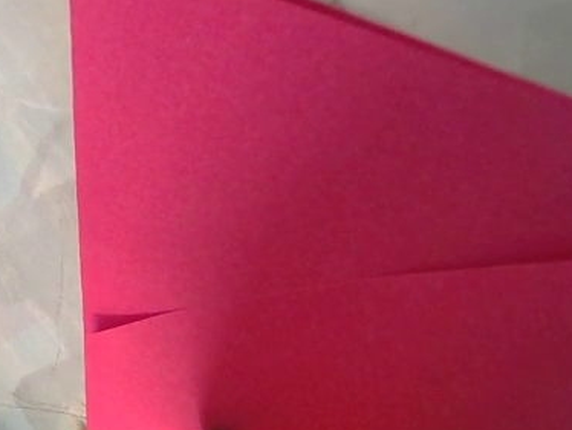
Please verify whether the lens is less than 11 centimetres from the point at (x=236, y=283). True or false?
True

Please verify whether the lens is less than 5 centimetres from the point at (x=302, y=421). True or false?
False

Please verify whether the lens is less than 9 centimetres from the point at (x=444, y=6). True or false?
True

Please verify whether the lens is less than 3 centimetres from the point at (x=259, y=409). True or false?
False

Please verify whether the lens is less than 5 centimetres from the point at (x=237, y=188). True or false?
False

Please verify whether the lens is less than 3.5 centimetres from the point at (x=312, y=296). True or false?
False

